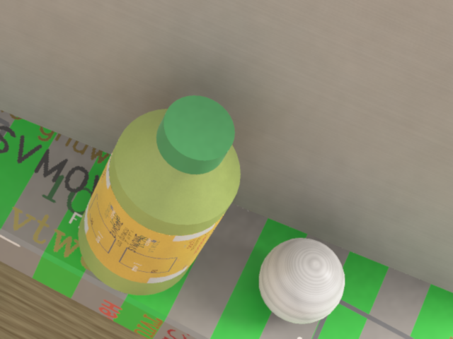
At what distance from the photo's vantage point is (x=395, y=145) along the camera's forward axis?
2.229ft

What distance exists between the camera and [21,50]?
27.58 inches

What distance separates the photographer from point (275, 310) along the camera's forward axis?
72.1cm

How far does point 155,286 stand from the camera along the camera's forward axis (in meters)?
0.719

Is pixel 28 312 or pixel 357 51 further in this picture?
pixel 28 312

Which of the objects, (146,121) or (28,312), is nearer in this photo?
(146,121)

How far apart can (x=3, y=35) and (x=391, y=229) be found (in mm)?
202

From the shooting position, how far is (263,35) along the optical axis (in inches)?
25.21

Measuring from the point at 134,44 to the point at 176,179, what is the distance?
0.065 m

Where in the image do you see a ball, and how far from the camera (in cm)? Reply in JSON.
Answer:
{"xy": [301, 280], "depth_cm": 71.0}

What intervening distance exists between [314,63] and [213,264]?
0.453ft

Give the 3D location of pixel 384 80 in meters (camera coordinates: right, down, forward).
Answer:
(0.065, -0.037, 0.642)

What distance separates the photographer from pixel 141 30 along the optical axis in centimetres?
66.2

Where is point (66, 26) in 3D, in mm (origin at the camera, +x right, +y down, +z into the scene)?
(-69, -62, 675)

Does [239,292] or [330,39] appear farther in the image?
[239,292]

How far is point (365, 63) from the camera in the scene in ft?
2.087

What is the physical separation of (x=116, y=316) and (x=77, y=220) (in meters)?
0.049

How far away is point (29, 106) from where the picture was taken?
739mm
